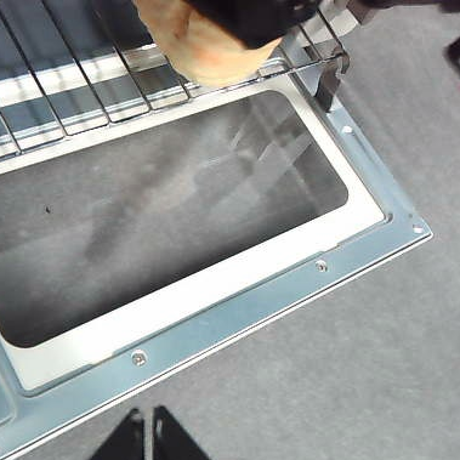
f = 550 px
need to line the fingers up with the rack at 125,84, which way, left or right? left
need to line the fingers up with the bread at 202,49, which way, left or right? right
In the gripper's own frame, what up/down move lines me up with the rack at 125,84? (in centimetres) 7.3 up
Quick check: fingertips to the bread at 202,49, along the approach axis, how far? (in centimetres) 16.2
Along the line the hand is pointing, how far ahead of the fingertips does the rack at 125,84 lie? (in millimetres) 228
